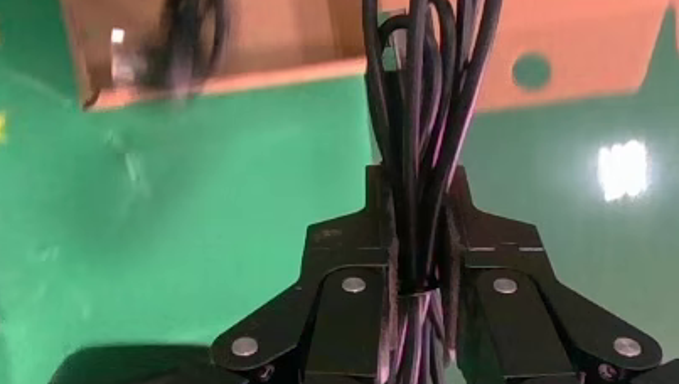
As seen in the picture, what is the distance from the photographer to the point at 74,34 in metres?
0.429

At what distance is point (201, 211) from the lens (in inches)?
19.00

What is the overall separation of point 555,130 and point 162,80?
339mm

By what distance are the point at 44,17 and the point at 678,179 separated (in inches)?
21.60

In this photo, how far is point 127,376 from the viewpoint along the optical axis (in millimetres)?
459

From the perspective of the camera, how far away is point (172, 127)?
1.547 ft

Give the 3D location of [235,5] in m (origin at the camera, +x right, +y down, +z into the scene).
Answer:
(-0.067, -0.121, 0.481)

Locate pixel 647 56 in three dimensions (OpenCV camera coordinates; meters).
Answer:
(0.263, -0.116, 0.612)

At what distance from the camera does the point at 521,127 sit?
2.042 feet

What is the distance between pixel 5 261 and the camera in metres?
0.423

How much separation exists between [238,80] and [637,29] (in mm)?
342

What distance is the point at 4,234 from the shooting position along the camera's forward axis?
42.2 cm

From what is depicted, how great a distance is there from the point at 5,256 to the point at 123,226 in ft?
0.221

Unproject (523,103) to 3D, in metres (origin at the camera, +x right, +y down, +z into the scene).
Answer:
(0.153, -0.074, 0.605)

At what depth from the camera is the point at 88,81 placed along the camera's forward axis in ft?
1.395

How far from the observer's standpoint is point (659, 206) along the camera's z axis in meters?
0.669
